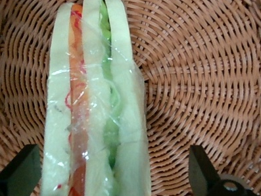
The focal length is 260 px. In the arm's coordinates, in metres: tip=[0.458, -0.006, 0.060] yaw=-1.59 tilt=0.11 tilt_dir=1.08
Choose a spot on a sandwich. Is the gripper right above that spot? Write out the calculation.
Sandwich: pixel (95, 124)
Spot straight below the gripper: (116, 148)
Error right in the image ≈ -0.004 m
Error up in the image ≈ 0.029 m
Image right, in the arm's axes = (cos(yaw), sin(yaw)) = (cos(-1.59), sin(-1.59)) = (-0.019, -1.000)
Image up, in the arm's axes = (-sin(yaw), cos(yaw)) = (1.000, -0.019)
Move = error right · image right + error up · image up = -0.004 · (-0.019, -1.000) + 0.029 · (1.000, -0.019) = (0.029, 0.003) m
New position = tip + move = (0.458, -0.006) + (0.029, 0.003) = (0.487, -0.003) m
Distance to move = √(0.029² + 0.003²) = 0.029 m
Lined up (within 0.02 m)? 0.029 ≥ 0.02, so no
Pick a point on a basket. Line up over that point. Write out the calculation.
Basket: pixel (238, 37)
Spot straight below the gripper: (116, 148)
Error right in the image ≈ 0.087 m
Error up in the image ≈ 0.070 m
Image right, in the arm's axes = (cos(yaw), sin(yaw)) = (cos(-1.59), sin(-1.59)) = (-0.019, -1.000)
Image up, in the arm's axes = (-sin(yaw), cos(yaw)) = (1.000, -0.019)
Move = error right · image right + error up · image up = 0.087 · (-0.019, -1.000) + 0.070 · (1.000, -0.019) = (0.068, -0.088) m
New position = tip + move = (0.458, -0.006) + (0.068, -0.088) = (0.526, -0.094) m
Distance to move = √(0.068² + (-0.088)²) = 0.111 m
Lined up already (within 0.02 m)? 0.111 ≥ 0.02, so no
